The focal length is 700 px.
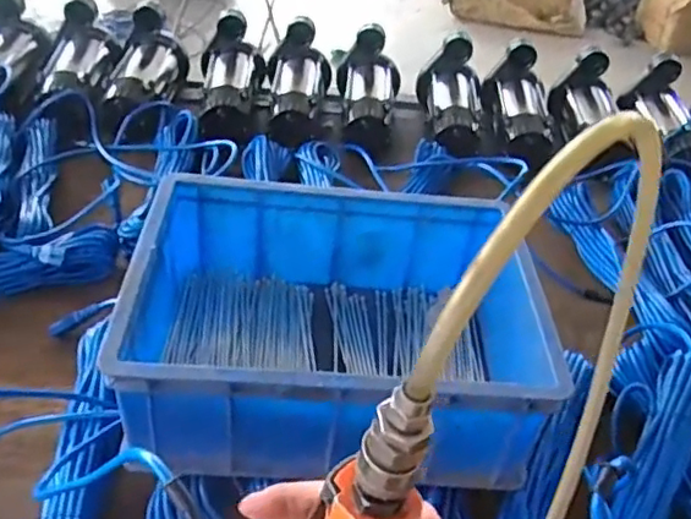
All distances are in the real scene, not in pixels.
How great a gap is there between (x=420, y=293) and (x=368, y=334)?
9.7 centimetres

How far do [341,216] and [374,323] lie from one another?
13.5 centimetres

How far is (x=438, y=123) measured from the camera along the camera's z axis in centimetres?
122.9

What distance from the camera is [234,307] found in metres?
0.820

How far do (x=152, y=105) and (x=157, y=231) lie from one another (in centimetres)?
56.3

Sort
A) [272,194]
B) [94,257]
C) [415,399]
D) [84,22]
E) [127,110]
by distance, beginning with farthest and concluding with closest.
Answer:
[84,22] → [127,110] → [94,257] → [272,194] → [415,399]

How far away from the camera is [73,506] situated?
2.099 feet

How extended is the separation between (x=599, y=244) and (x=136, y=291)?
69.7cm

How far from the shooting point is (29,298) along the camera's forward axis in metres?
0.871

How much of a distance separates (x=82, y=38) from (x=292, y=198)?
2.572 feet

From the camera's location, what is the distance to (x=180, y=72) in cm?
137.7

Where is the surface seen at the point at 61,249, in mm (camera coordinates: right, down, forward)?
(-364, -13, 894)

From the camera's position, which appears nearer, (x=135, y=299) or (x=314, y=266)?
(x=135, y=299)

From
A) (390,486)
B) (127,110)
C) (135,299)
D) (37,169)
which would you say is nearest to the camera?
(390,486)

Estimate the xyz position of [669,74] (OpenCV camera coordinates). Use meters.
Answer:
(0.619, -0.354, 1.331)

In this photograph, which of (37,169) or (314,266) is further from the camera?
(37,169)

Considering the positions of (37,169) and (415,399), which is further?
(37,169)

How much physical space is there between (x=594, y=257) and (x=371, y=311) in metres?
0.392

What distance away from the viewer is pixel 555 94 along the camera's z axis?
1.401 m

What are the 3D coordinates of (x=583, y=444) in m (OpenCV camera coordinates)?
(0.133, 0.103, 0.388)

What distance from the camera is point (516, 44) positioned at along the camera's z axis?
1.345 metres

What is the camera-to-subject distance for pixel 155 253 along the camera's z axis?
696 mm

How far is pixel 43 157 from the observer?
1090 millimetres
